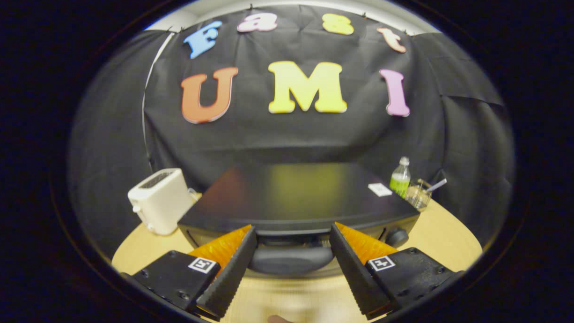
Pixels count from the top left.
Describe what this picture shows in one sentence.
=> A gripper with two black and orange fingers faces a wide black box-like appliance on a wooden table, with colourful letters on a dark curtain behind it.
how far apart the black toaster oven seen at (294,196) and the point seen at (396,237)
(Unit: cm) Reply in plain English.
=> Somewhere around 16.3 cm.
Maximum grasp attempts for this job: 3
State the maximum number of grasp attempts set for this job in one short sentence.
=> The maximum is 3 grasp attempts.
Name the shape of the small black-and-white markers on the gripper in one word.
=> Square
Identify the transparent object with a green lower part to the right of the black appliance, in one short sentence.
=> It is a bottle.
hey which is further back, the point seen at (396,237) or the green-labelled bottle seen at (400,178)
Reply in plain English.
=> My answer is the green-labelled bottle.
